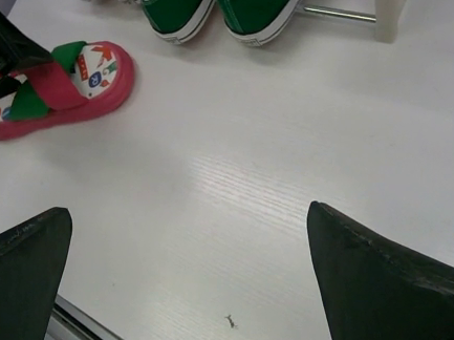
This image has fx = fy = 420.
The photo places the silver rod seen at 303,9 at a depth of 0.455 m.
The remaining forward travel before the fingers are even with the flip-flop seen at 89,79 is 0.343 m.
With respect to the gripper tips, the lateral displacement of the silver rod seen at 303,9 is 0.118 m to the right.
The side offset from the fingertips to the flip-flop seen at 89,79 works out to 0.138 m to the left.
